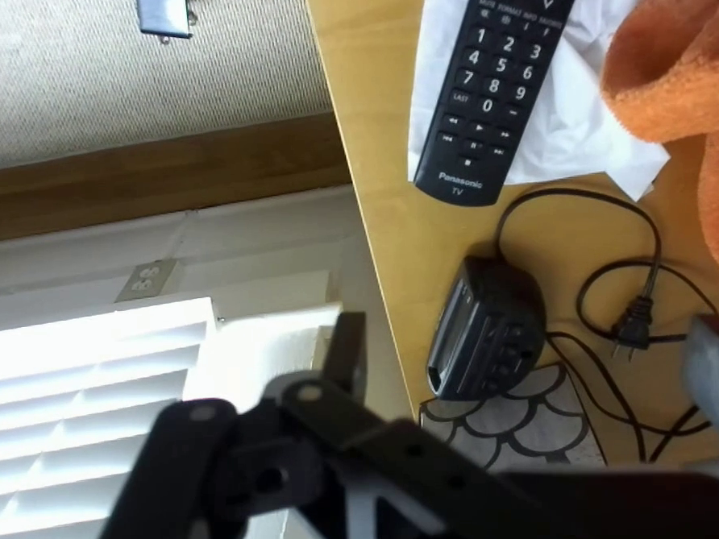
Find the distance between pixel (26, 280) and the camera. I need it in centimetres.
111.4
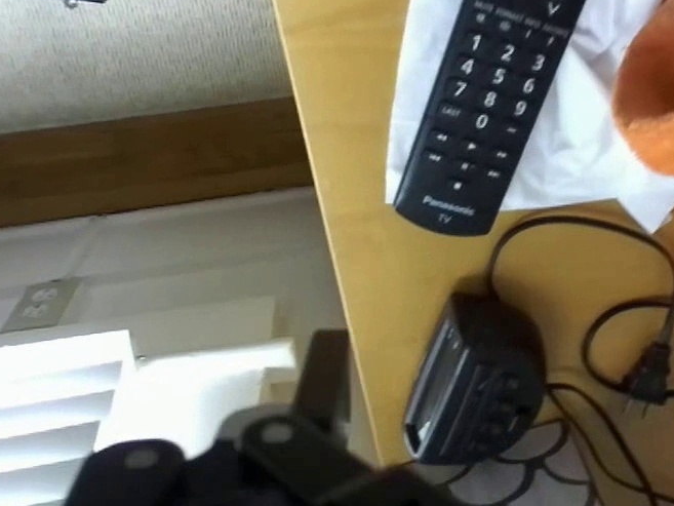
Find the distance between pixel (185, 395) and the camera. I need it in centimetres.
73.8
